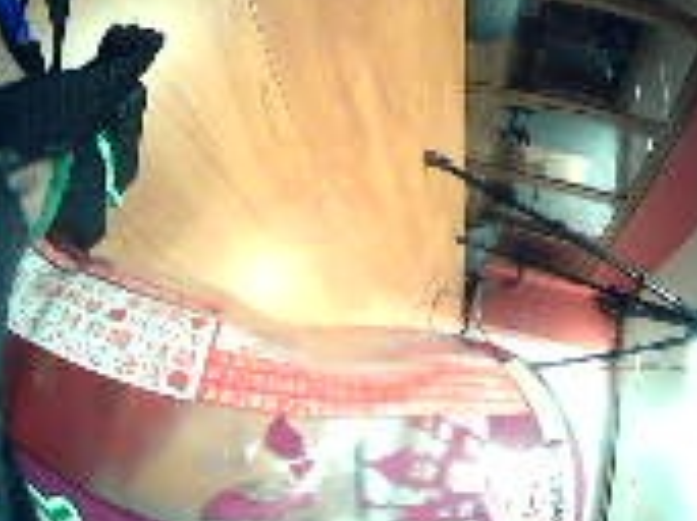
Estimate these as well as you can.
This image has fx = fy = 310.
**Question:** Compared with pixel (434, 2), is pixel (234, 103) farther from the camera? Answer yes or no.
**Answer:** no

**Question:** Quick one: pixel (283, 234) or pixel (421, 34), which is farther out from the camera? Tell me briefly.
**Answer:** Pixel (421, 34), by depth.

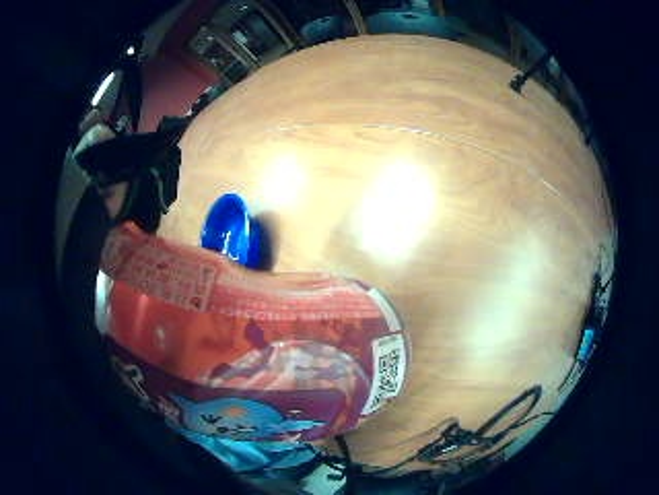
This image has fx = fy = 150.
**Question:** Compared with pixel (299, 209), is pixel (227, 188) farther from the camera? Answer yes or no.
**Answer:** yes

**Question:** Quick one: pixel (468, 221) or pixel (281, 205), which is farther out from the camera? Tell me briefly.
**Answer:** Pixel (281, 205), by depth.

